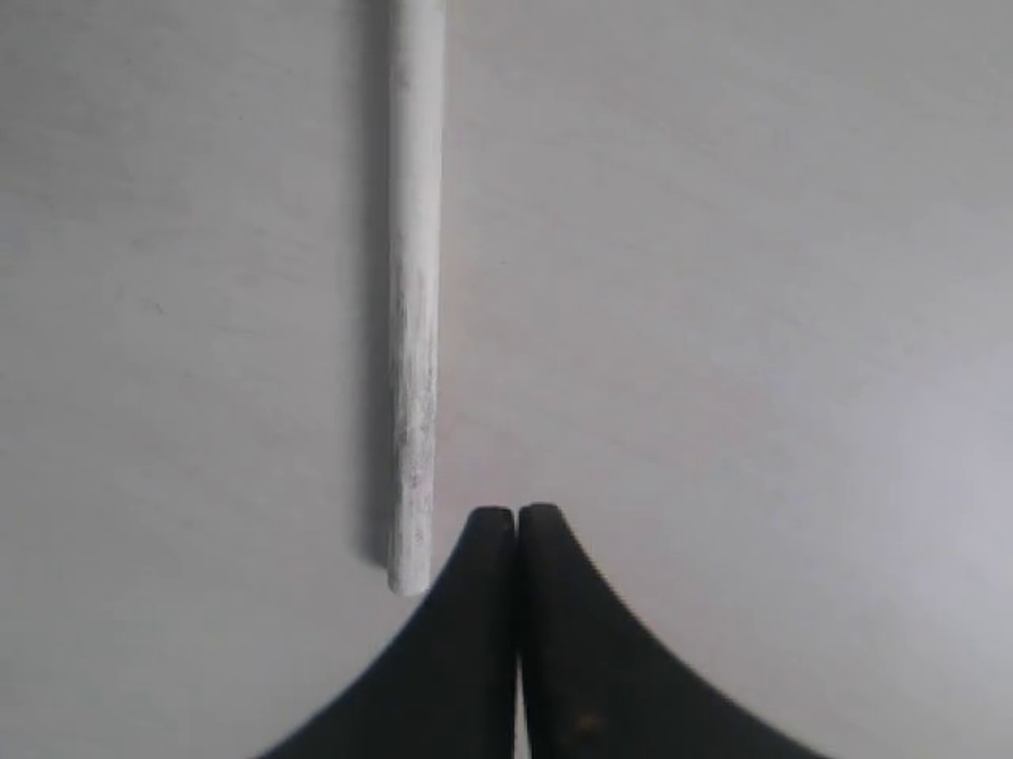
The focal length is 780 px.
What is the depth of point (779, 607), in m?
0.259
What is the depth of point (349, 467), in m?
0.245
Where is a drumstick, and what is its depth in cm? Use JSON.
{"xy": [409, 359], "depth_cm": 22.6}
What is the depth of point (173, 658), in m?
0.269
